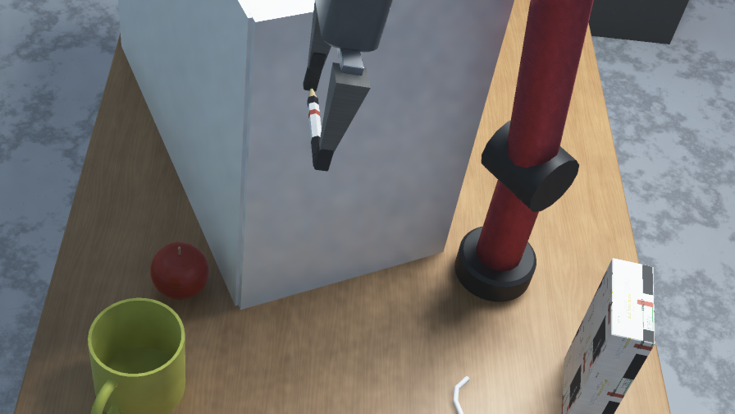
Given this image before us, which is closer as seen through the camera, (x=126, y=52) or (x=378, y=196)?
(x=378, y=196)

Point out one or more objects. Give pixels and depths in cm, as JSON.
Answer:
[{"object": "box", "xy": [610, 341], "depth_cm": 89.7}, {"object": "pencil", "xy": [313, 121], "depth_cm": 72.6}]

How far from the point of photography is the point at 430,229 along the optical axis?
1107 millimetres

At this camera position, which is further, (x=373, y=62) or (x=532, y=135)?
(x=532, y=135)

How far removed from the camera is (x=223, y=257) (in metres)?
1.065

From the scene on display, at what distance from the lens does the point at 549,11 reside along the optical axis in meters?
0.819

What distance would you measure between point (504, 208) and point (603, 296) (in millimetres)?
141

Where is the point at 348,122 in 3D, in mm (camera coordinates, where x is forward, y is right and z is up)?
(659, -12, 54)

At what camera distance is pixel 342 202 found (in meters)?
1.004

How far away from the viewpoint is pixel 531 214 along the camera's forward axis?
1.034m

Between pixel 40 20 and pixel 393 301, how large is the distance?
1689 millimetres

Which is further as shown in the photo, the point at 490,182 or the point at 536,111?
the point at 490,182

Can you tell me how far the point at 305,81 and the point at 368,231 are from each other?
0.328 metres

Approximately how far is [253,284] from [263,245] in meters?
0.061

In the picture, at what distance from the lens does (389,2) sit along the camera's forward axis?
0.630m

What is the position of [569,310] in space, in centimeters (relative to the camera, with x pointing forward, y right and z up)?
(112.0, 22.2, -11.3)

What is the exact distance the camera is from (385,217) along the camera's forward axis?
3.459 ft

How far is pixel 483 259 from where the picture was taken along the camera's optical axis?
3.604 ft
